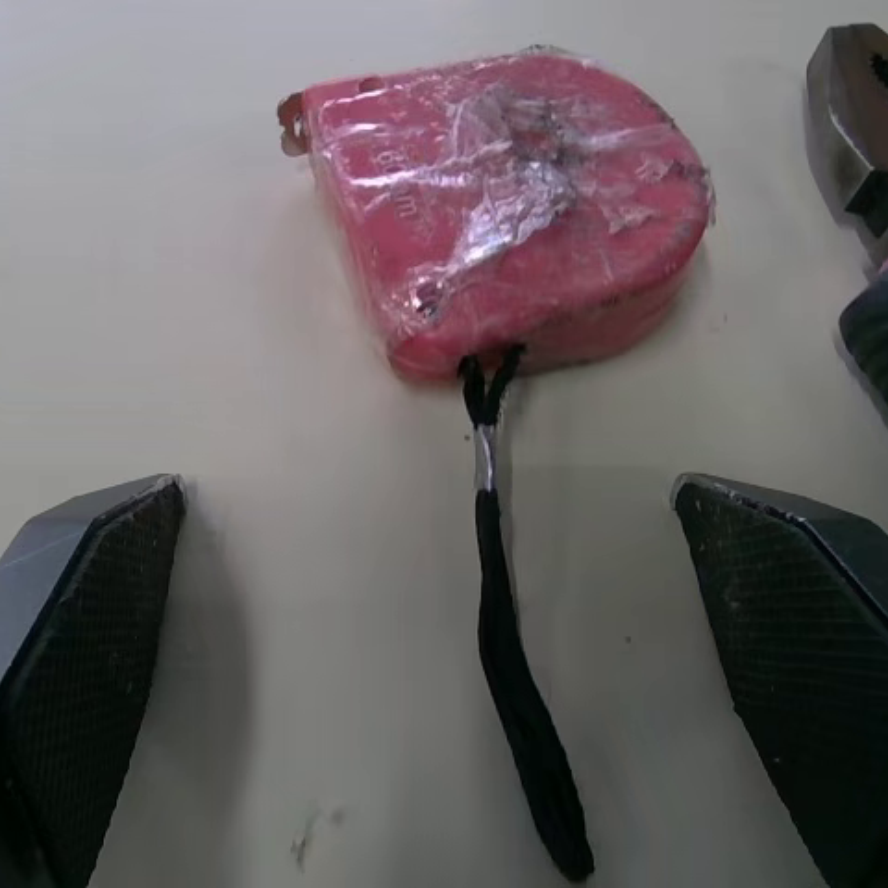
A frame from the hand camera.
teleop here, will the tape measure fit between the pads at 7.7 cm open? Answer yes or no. yes
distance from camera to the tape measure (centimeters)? 10.6 cm
